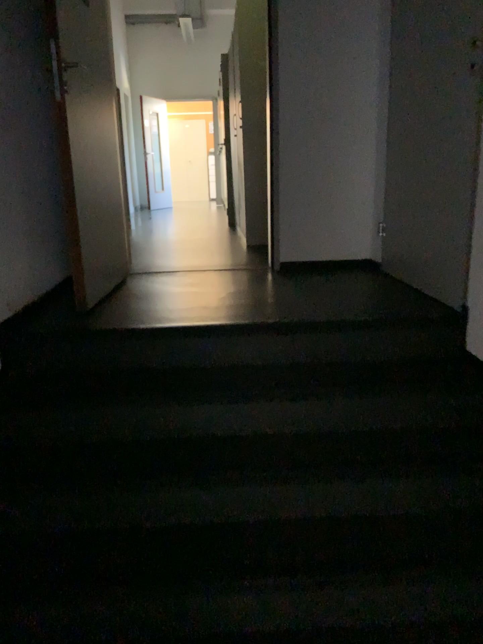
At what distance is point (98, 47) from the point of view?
2.42 m

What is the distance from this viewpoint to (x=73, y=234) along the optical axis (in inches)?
107

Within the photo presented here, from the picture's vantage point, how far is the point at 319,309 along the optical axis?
7.79 ft

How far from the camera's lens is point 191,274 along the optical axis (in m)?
3.23

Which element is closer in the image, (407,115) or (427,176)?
(427,176)

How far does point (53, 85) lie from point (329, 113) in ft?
5.04

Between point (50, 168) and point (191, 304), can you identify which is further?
point (50, 168)

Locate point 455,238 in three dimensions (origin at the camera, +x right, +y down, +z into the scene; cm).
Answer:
(87, -31, 219)

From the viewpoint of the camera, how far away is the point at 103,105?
97.9 inches

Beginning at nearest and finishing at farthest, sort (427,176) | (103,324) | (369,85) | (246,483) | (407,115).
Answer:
(246,483)
(103,324)
(427,176)
(407,115)
(369,85)

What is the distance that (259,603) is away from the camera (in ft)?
4.90

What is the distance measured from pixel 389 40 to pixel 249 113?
1677 mm

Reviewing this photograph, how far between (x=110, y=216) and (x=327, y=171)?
4.42 ft

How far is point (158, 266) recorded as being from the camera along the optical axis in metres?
3.45

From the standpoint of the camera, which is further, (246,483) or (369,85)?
(369,85)

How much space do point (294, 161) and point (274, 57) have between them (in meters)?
0.58

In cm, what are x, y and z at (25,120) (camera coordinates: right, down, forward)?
(-97, -87, 242)

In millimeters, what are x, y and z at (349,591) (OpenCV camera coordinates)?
(305, 771, 1507)

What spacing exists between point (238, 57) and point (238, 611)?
13.8ft

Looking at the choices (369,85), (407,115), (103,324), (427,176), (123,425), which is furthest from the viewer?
(369,85)

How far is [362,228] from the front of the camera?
3.32m

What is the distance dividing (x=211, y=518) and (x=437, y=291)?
1376 mm

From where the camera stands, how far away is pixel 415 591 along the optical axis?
1522 mm
